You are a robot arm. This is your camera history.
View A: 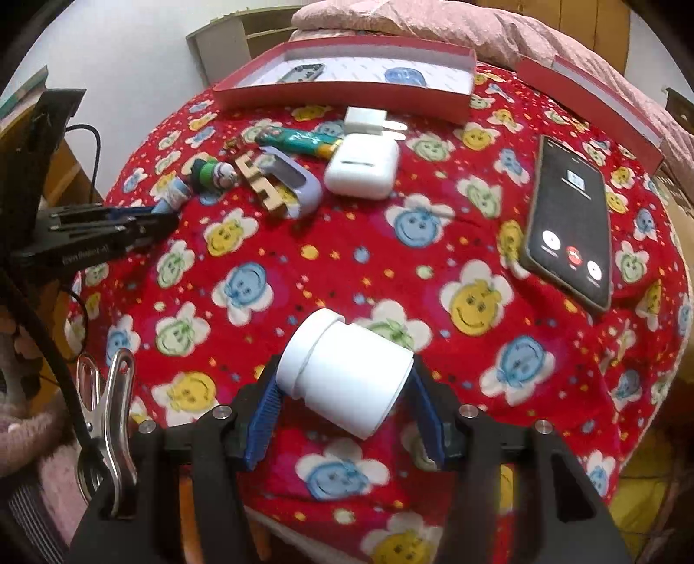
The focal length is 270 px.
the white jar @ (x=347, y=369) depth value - 0.091 m
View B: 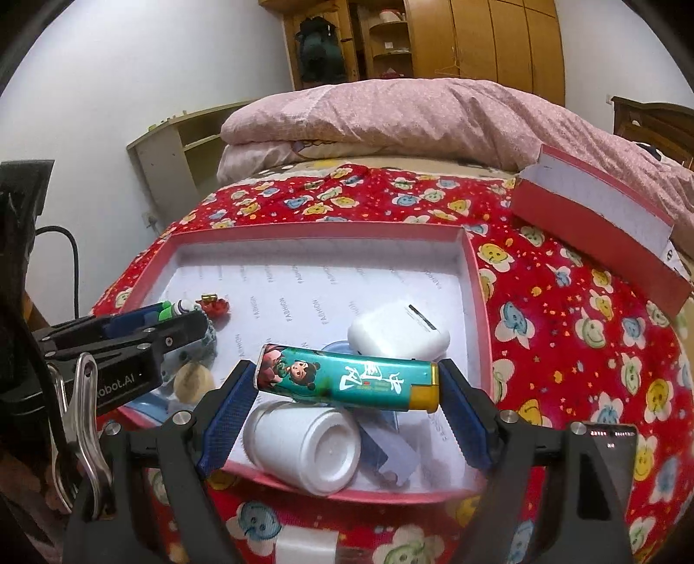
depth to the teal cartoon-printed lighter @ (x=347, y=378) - 0.106 m
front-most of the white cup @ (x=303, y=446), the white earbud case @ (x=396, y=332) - the white cup
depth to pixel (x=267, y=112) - 0.588 m
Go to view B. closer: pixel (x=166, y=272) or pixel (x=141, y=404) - pixel (x=141, y=404)
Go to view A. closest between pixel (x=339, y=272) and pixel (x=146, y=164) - pixel (x=339, y=272)
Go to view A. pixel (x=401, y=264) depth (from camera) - 0.144 m
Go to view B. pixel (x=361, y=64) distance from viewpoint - 2.203 m
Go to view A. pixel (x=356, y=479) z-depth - 0.100 m
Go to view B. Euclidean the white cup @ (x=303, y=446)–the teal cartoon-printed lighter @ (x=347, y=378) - 0.034 m
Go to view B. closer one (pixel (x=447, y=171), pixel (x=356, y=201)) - pixel (x=356, y=201)
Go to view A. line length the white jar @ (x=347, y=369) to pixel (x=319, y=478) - 0.061 m
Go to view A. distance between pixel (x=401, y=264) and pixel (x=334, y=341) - 0.067 m
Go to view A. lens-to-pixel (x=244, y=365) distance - 0.132 m
